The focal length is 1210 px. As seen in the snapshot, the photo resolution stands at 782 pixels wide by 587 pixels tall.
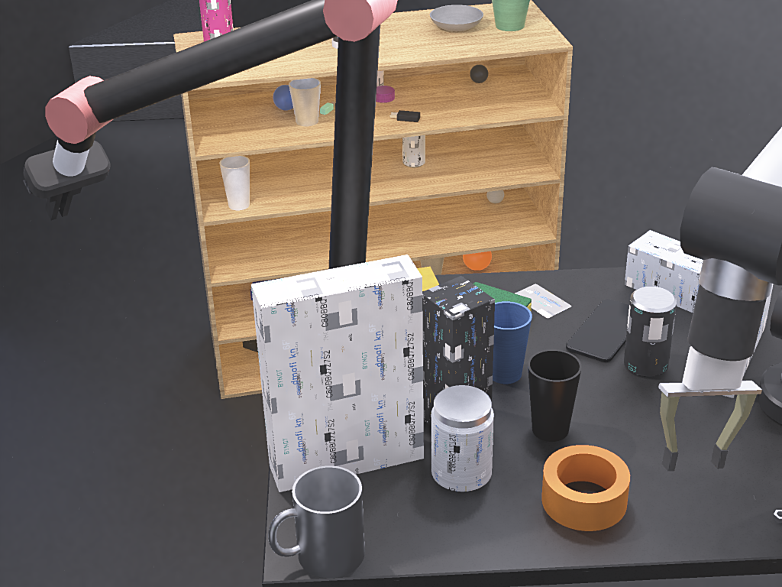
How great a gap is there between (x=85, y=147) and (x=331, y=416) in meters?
0.492

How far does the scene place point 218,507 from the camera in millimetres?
2572

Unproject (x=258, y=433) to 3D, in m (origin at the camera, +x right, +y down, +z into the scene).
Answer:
(-0.303, 0.321, 2.770)

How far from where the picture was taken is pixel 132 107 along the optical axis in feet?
5.068

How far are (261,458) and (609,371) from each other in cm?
111.3

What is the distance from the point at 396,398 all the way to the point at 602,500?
29.1cm

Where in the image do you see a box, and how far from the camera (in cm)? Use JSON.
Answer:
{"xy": [457, 339], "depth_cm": 157.9}

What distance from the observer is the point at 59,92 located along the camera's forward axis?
4054mm

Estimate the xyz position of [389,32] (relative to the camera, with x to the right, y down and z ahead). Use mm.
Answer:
(-3, -573, 2662)

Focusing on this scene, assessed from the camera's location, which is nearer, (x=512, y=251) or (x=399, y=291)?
(x=399, y=291)

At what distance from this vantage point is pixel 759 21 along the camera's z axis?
4.832 m

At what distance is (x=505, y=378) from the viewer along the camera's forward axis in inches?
69.97

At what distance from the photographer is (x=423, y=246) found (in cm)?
281.6

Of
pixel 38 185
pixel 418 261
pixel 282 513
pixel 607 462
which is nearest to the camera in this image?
pixel 282 513

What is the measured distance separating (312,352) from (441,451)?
0.717 feet

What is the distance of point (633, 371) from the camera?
179.2 cm

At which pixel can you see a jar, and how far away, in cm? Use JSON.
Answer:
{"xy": [462, 438], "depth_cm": 153.6}

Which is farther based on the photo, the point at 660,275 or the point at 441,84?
the point at 441,84

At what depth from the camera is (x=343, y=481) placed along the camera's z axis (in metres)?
1.487
